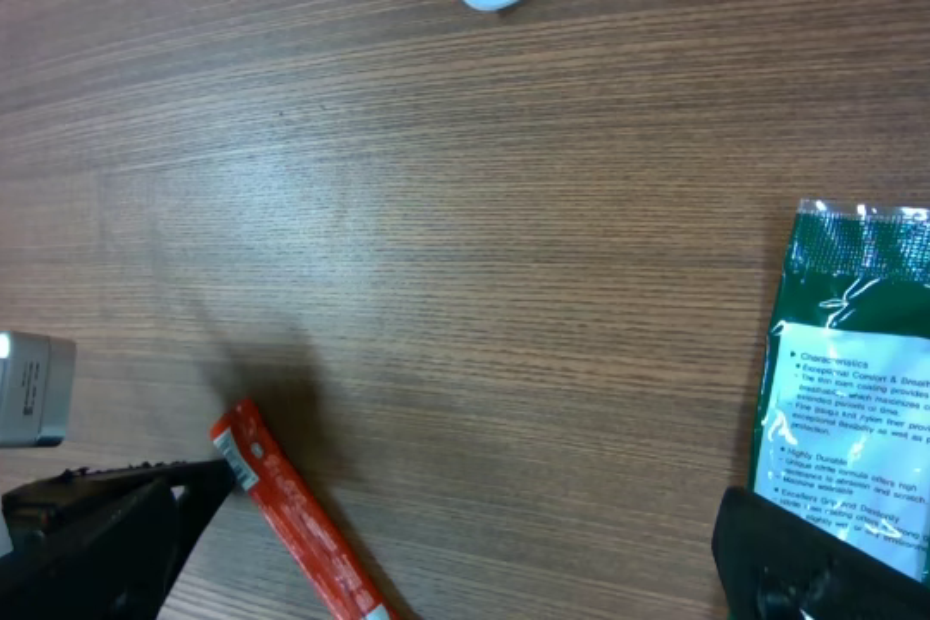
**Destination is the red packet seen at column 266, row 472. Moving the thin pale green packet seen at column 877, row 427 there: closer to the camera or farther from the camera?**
farther

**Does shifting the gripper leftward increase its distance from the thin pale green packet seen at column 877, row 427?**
yes

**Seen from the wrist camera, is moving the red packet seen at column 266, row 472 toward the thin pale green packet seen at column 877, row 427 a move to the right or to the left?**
right

